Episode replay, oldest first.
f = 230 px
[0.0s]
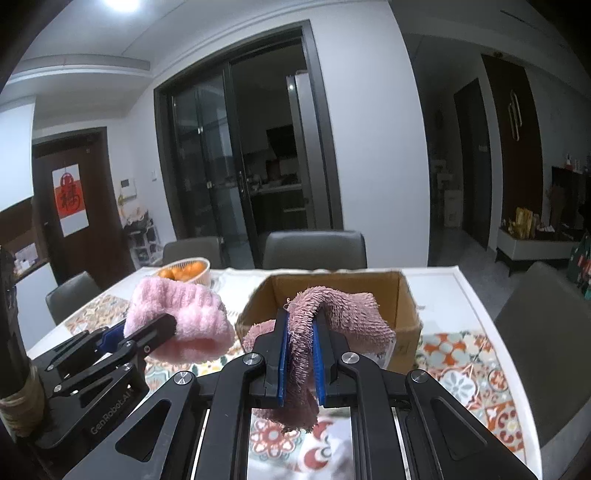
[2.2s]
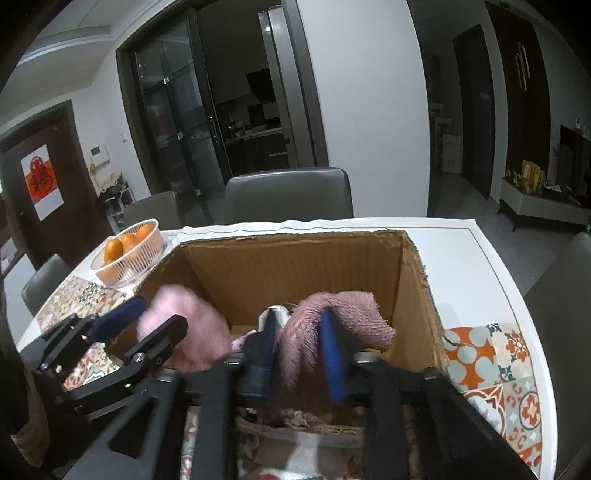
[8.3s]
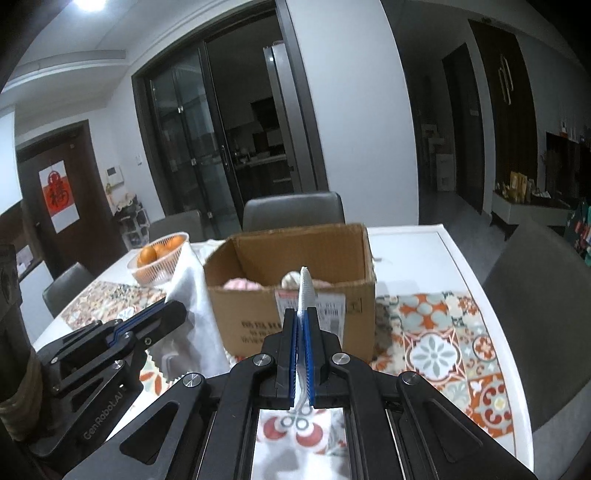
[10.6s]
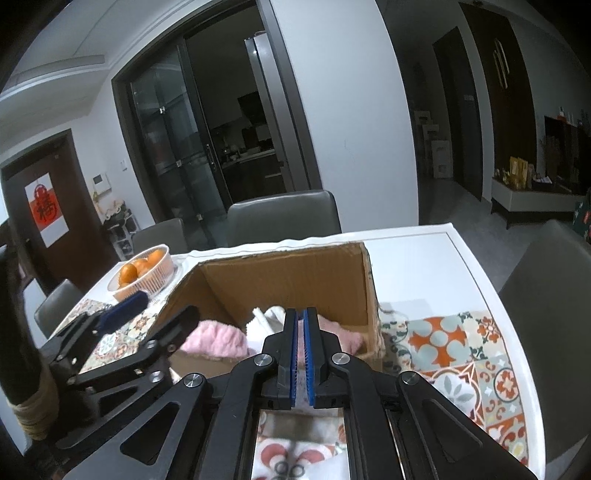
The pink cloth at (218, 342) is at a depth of 0.2 metres.
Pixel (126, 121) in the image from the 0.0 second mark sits 1.6 metres from the camera.
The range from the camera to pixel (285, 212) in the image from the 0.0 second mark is 3.6 metres.
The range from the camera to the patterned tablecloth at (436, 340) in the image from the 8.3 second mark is 0.3 metres.
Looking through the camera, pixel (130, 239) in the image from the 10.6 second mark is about 1.8 metres away.
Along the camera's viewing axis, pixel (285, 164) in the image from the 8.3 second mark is 3.3 metres out.
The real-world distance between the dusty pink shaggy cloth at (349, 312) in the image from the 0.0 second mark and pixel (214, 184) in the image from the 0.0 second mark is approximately 1.9 metres.
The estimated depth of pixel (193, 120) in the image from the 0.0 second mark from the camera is 1.6 metres.
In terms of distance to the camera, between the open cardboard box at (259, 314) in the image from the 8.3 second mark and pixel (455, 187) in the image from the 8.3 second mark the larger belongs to pixel (455, 187) in the image from the 8.3 second mark.
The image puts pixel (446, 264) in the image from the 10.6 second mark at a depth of 0.4 metres.
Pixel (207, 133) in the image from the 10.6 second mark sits 1.4 metres from the camera.
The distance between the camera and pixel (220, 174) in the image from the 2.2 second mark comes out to 1.6 metres.
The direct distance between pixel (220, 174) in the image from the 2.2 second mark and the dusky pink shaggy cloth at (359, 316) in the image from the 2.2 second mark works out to 1.7 metres.
